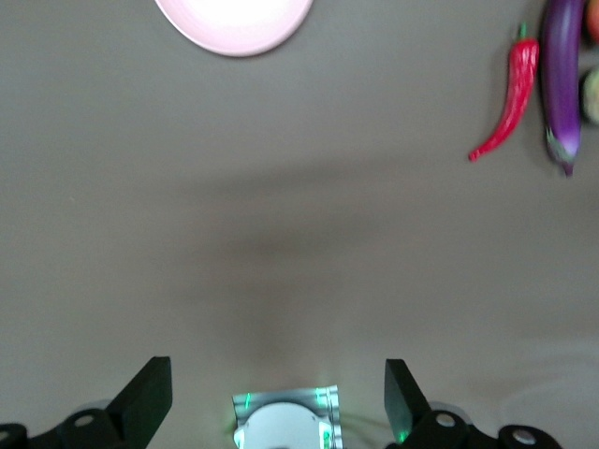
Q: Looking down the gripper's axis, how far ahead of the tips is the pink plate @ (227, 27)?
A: About 299 mm, forward only.
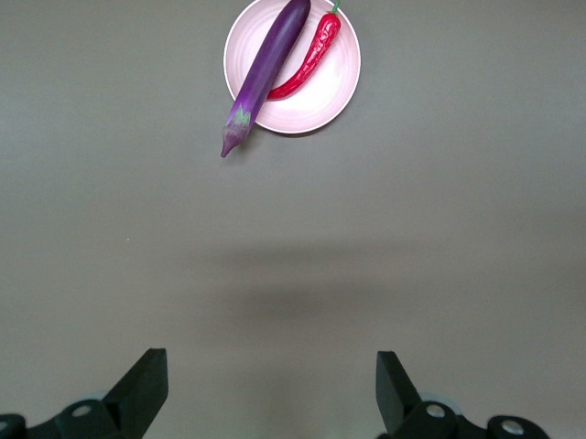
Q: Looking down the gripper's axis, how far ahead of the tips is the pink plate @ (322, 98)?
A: About 387 mm, forward only.
